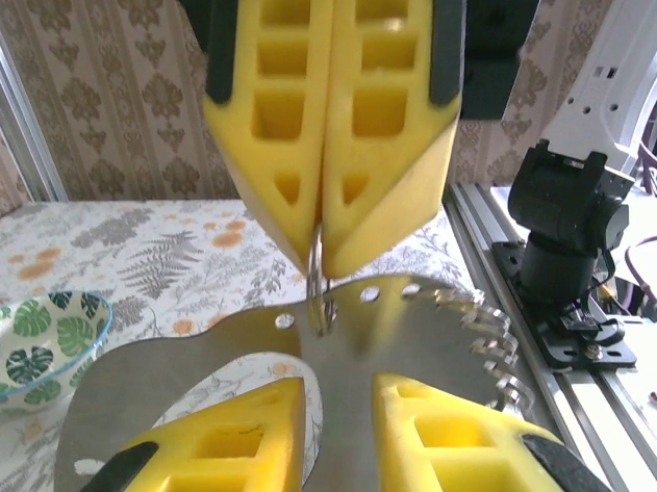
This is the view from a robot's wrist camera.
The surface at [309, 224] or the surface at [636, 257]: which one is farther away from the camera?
Of the two, the surface at [309, 224] and the surface at [636, 257], the farther is the surface at [636, 257].
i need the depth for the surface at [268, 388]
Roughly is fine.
The z-distance from the camera to the surface at [268, 388] is 83 millimeters.
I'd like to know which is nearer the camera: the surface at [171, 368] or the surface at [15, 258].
The surface at [171, 368] and the surface at [15, 258] differ in depth, and the closer of them is the surface at [171, 368].
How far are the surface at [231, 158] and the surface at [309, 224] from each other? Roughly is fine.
Measured point to point, the surface at [231, 158] and the surface at [309, 224] are 21 millimeters apart.
